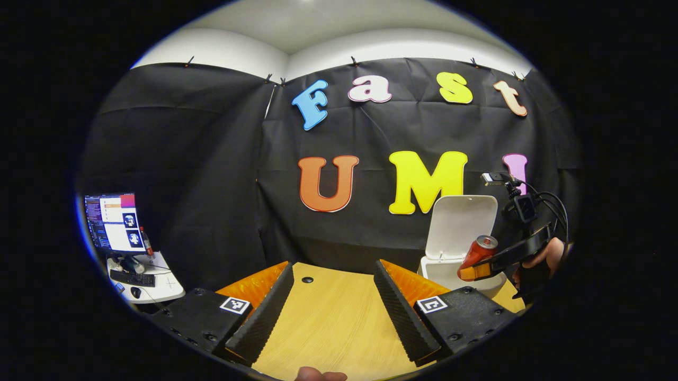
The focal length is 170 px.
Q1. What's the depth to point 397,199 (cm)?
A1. 74.7

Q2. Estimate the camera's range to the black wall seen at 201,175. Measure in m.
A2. 0.631

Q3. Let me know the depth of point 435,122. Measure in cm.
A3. 65.9

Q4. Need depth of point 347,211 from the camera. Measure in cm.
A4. 83.6

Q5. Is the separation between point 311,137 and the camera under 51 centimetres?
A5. no

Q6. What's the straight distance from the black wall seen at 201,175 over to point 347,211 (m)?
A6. 0.777

